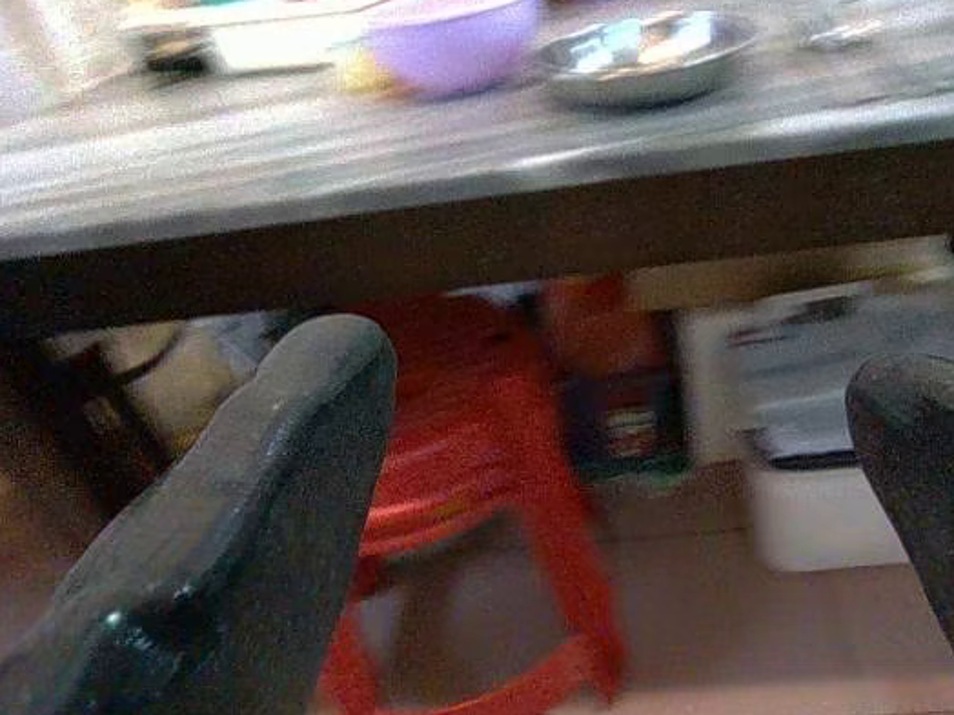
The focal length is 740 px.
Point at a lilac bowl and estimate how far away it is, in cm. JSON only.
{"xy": [452, 40], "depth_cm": 51.9}
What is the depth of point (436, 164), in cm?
43.9
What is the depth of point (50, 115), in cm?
75.7
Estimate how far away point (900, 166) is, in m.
0.412
